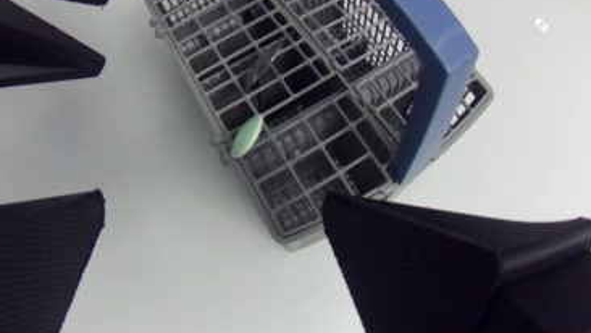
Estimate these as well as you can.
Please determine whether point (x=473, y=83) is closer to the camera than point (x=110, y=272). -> yes
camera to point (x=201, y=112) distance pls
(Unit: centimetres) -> 32.6 cm
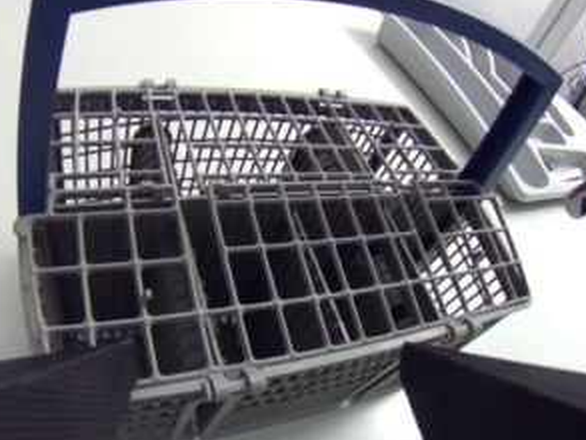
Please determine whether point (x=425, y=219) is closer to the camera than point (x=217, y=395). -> no
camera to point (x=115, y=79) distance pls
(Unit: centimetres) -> 39.2 cm
